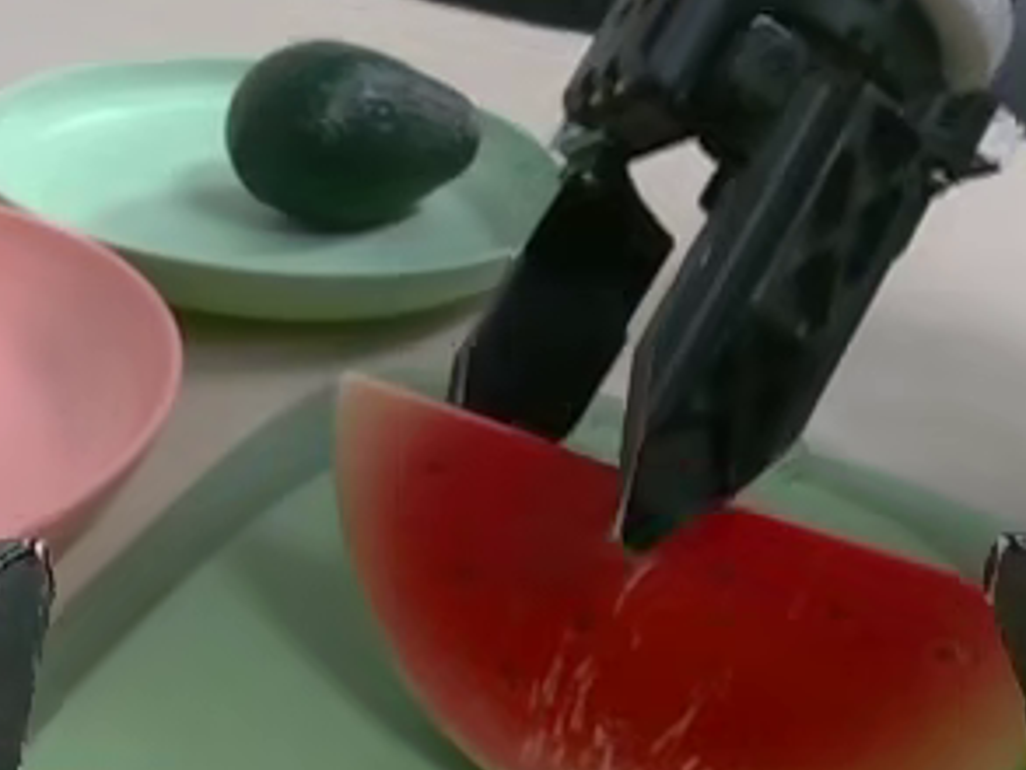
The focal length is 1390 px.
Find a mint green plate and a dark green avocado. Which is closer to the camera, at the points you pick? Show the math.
Mint green plate: pixel (106, 152), depth ≈ 46.4 cm
Dark green avocado: pixel (341, 134), depth ≈ 39.1 cm
Compare the depths: 39.1 < 46.4
Closer: dark green avocado
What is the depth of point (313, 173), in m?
0.397
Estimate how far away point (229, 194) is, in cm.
44.4
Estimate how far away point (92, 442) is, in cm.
30.4
